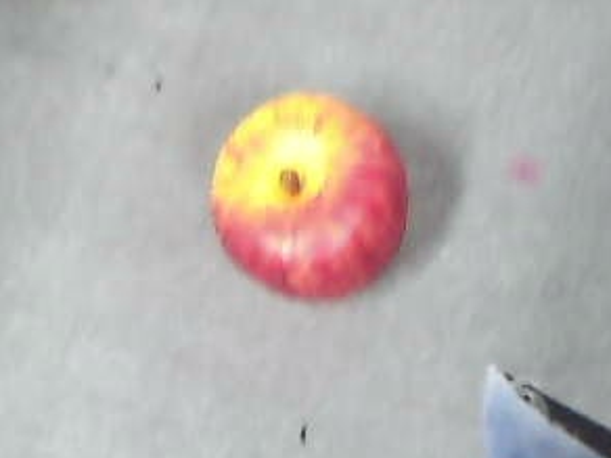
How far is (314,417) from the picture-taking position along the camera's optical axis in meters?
0.360

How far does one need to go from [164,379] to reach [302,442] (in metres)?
0.059

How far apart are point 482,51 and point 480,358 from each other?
0.425 feet

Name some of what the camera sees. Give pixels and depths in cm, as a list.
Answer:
- streaked red apple (312, 195): 32.9 cm

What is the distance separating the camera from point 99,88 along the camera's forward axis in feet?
1.370

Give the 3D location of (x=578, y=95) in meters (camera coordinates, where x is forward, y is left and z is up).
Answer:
(0.392, -0.107, 0.053)

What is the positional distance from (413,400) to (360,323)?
0.114 ft

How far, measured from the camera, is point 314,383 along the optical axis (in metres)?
0.364

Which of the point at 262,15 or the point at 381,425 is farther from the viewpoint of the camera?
the point at 262,15

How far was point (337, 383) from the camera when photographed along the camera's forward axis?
0.363 meters

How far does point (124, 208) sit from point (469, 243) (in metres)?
0.142

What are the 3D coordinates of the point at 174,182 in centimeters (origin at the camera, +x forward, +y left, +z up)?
(39.9, 5.6, 2.0)

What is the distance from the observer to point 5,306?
1.269ft

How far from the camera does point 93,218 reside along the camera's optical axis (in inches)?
15.61

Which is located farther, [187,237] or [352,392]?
[187,237]

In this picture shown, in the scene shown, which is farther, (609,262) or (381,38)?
(381,38)

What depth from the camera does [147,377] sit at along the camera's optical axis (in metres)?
0.372

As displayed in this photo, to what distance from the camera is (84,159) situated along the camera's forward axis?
406 mm
